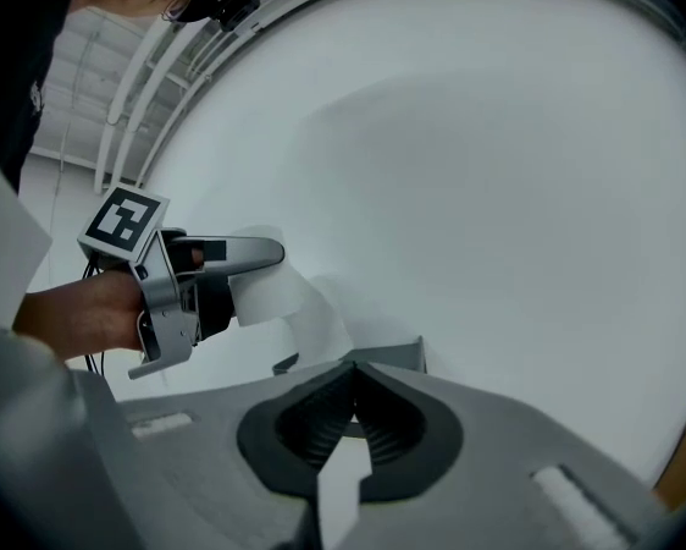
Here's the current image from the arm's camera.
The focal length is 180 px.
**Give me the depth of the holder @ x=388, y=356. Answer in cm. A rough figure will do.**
19

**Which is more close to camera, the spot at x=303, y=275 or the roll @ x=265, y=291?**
roll @ x=265, y=291

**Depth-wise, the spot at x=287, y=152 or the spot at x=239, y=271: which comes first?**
spot at x=239, y=271

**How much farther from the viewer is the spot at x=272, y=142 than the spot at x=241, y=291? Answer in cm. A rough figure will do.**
15

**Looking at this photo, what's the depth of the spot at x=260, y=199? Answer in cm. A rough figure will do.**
34

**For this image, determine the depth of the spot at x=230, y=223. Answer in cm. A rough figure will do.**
39

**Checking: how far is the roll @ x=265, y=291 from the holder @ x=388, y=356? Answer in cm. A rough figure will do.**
15

